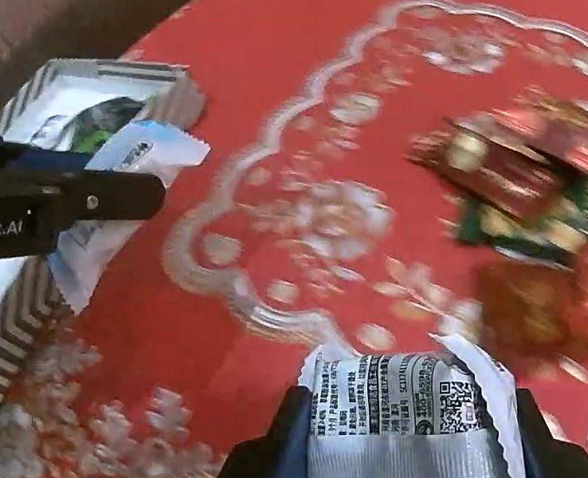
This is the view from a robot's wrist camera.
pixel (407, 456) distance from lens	9.0cm
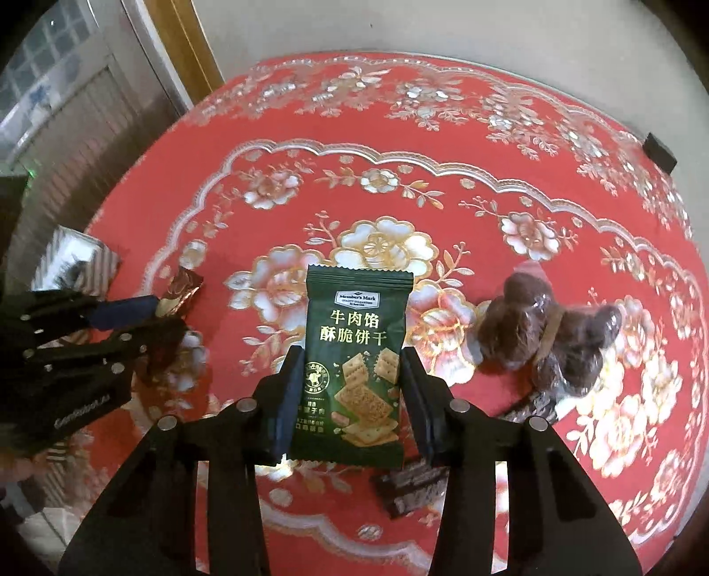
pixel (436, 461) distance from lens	6.2cm
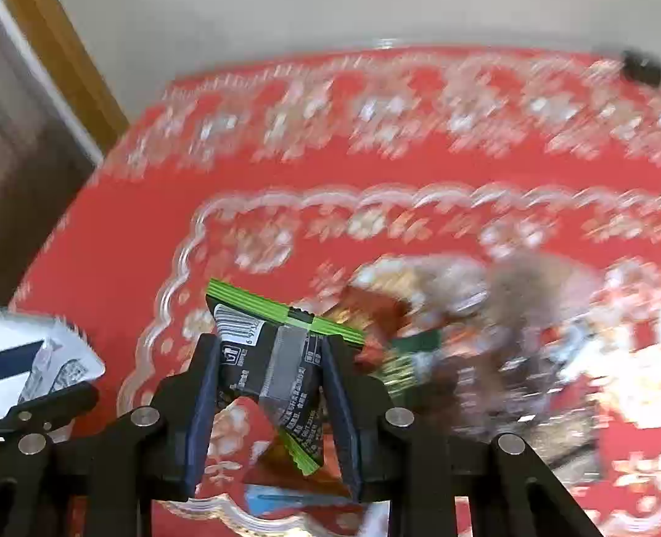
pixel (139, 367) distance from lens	26.4cm
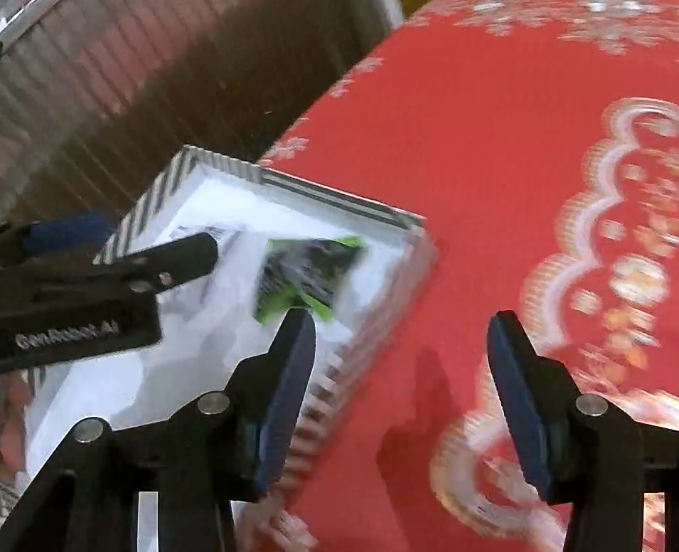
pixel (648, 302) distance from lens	17.2cm
